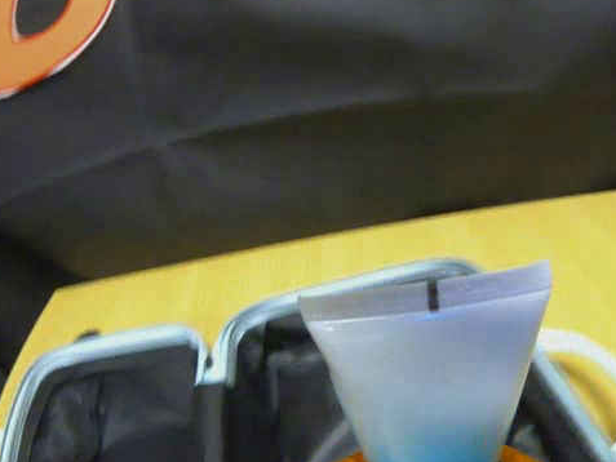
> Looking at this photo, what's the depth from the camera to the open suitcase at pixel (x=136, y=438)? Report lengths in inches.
10.3
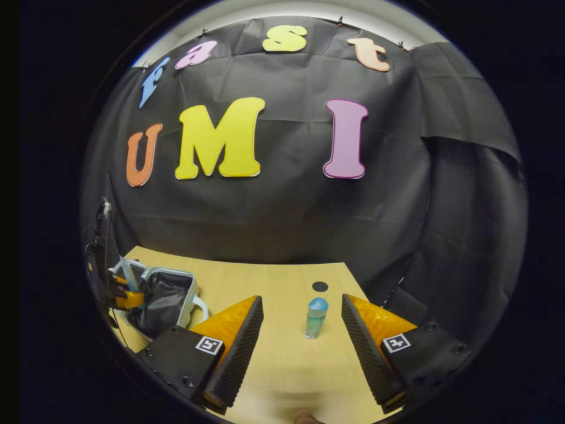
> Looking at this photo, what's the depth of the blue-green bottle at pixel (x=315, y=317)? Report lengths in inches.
12.8
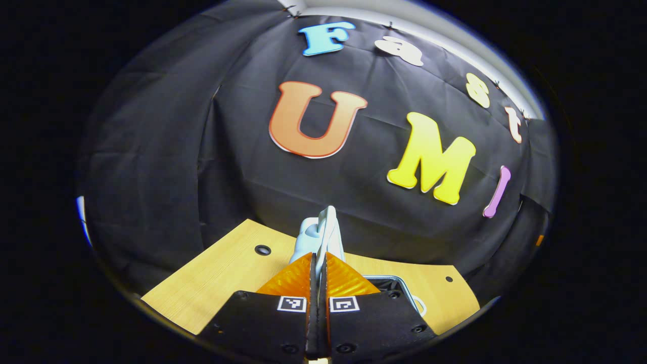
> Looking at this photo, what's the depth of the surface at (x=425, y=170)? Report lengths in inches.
18.2
